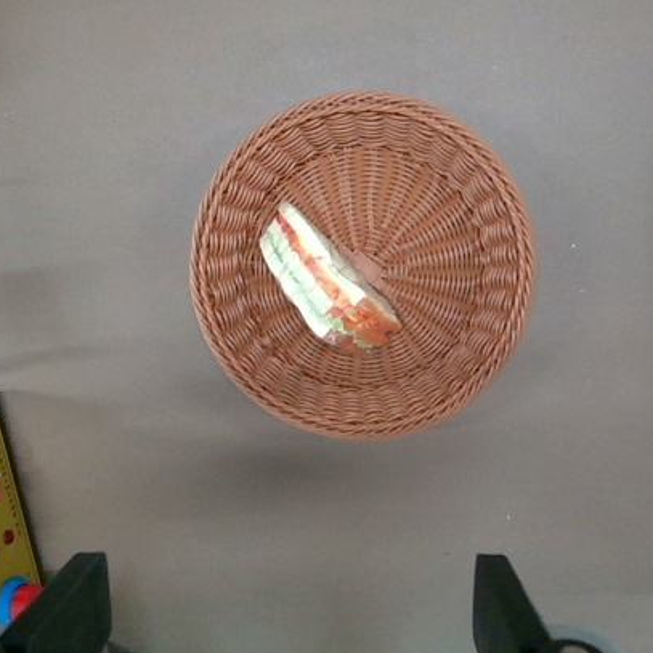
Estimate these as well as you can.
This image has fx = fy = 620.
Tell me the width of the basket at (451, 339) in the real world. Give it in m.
My estimate is 0.293 metres.
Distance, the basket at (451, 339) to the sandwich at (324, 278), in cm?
Just about 16.0 centimetres.
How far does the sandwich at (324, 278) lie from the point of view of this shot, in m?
The camera is 0.478 metres from the sandwich at (324, 278).
